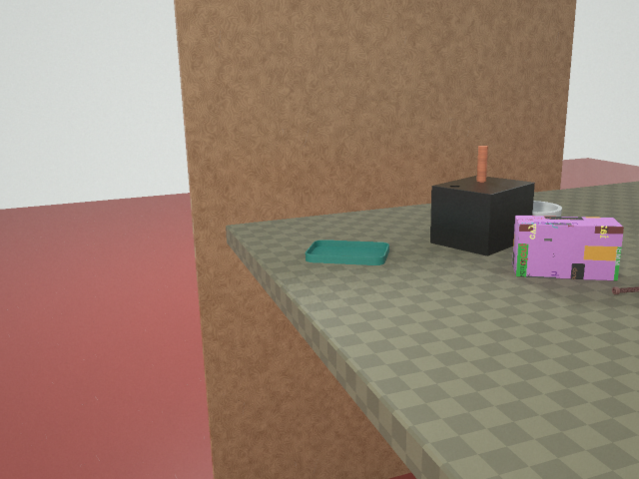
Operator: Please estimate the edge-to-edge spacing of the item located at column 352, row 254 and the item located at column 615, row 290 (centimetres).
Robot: 24.0 cm.
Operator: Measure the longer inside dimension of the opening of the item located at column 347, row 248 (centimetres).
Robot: 9.3 cm.
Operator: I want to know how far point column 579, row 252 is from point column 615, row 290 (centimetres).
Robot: 5.7 cm.
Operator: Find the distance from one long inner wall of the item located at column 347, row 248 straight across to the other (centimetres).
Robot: 6.3 cm.
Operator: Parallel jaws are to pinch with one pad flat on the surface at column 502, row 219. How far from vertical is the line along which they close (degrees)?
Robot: 90°.
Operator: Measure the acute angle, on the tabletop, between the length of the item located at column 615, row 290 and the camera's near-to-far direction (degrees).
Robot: 83°.
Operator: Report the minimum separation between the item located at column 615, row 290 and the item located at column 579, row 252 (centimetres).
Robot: 3.2 cm.
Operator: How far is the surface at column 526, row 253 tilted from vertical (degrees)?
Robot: 0°.
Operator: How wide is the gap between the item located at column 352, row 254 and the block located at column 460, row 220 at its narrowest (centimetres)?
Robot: 6.5 cm.
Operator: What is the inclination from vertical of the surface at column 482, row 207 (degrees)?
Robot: 0°.
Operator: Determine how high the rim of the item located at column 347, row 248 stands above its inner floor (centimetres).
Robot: 0.8 cm.
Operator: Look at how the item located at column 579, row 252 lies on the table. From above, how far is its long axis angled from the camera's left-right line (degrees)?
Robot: 12°.
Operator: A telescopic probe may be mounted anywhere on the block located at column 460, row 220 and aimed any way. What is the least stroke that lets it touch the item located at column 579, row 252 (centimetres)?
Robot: 4.1 cm.
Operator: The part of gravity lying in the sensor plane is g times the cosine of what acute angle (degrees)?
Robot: 16°.
